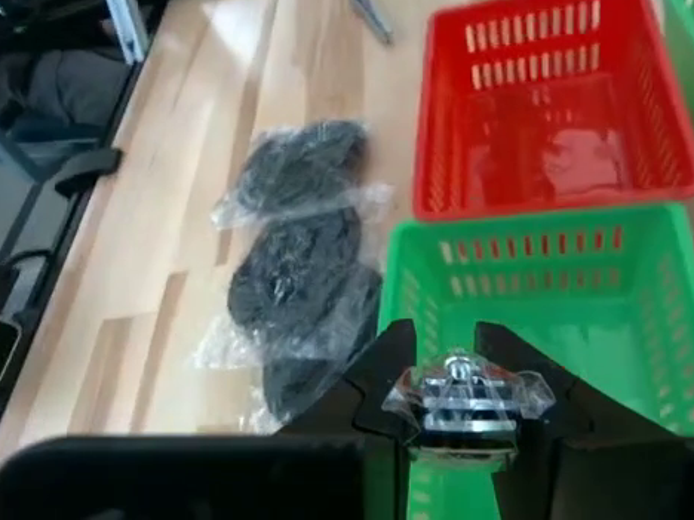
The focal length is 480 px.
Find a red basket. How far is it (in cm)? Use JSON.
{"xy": [555, 128], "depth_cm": 28.4}
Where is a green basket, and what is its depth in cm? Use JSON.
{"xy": [582, 276], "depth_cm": 21.0}
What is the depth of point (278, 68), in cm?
40.1
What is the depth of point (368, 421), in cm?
6.2
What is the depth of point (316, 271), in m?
0.264
